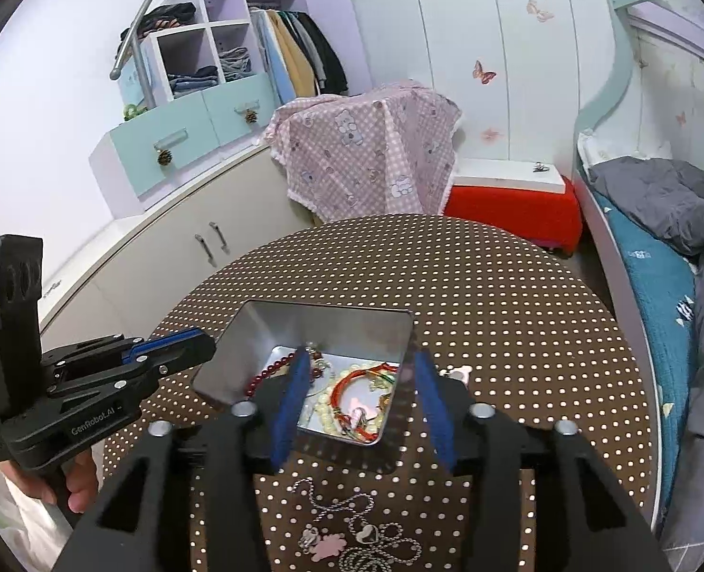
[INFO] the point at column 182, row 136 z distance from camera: 74.7 centimeters
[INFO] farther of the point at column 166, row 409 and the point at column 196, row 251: the point at column 196, row 251
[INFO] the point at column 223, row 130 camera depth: 88.1 centimeters
